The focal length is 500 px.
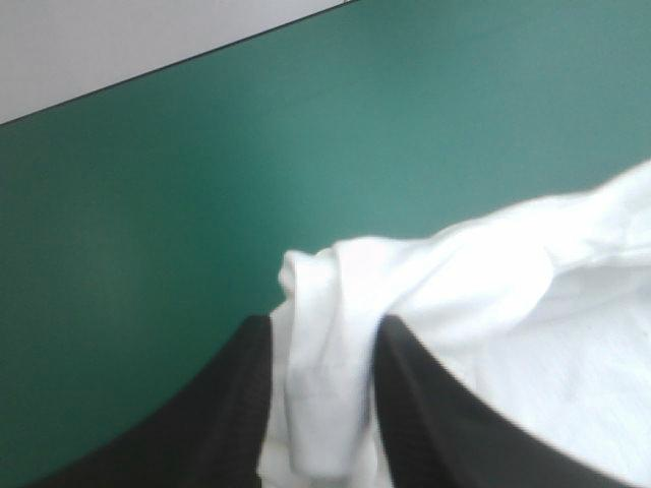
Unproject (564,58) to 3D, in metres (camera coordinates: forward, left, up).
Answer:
(0.276, -0.132, 0.087)

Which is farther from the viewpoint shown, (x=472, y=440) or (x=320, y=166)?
(x=320, y=166)

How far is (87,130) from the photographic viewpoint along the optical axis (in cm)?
30.6

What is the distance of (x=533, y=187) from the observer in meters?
0.255

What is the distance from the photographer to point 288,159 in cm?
28.0

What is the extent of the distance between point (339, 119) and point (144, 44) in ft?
0.459

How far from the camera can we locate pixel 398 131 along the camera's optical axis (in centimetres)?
27.6

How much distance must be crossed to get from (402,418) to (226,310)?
0.179 metres

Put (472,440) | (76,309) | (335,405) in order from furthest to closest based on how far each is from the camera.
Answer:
1. (76,309)
2. (335,405)
3. (472,440)

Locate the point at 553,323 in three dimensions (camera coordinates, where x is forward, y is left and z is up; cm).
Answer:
(19.7, -9.0, -4.1)

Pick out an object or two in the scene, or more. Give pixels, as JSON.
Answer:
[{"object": "shirt", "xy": [489, 273]}]

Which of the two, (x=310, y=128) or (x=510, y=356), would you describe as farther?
(x=310, y=128)

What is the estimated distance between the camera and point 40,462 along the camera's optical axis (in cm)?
24.4

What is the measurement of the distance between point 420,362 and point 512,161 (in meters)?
0.195

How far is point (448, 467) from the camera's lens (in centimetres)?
6.2

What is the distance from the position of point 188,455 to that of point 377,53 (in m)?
0.267

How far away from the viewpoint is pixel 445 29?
0.293 m

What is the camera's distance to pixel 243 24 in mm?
319
